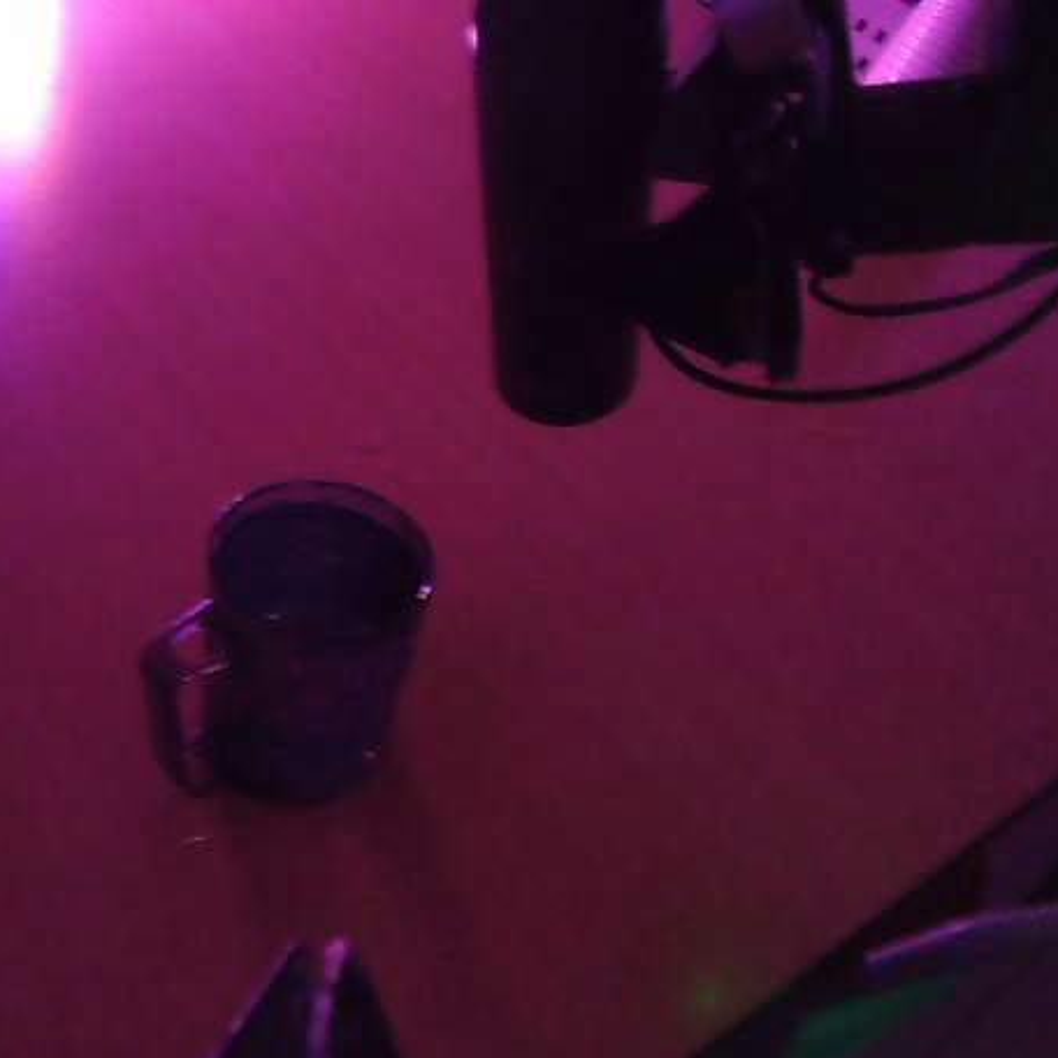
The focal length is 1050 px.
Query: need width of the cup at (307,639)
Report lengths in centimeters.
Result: That'd be about 7.6 centimeters.
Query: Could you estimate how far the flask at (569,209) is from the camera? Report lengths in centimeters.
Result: That's 37.2 centimeters.
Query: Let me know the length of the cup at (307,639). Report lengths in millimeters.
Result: About 123 millimeters.
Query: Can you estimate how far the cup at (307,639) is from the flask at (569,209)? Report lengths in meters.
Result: Roughly 0.177 meters.
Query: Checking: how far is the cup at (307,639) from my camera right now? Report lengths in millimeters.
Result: Close to 337 millimeters.
